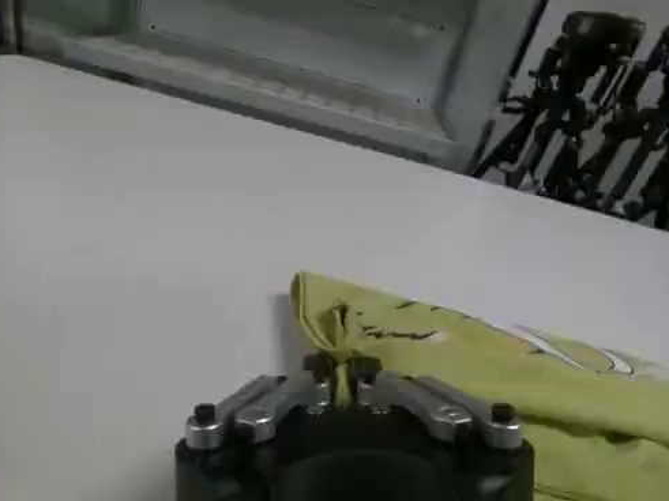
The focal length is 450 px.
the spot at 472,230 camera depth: 0.393 meters.
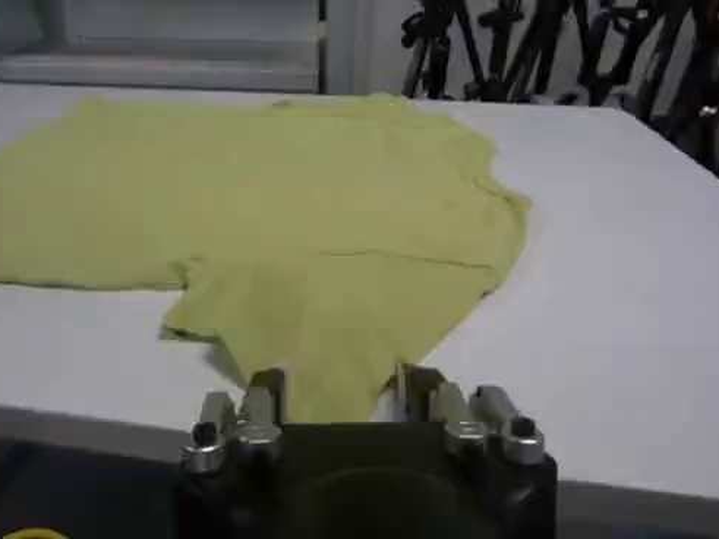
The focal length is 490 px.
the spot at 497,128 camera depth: 0.595 meters.
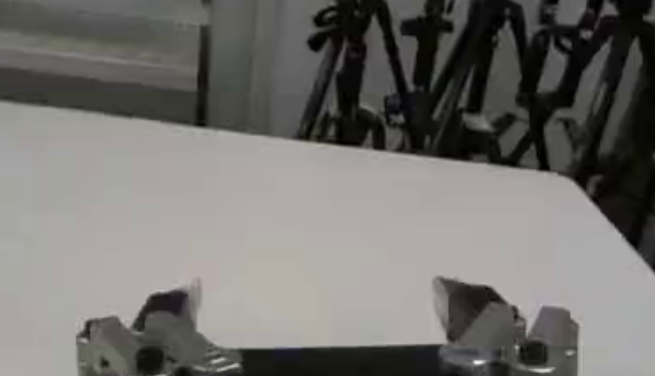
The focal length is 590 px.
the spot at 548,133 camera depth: 1.537 meters.
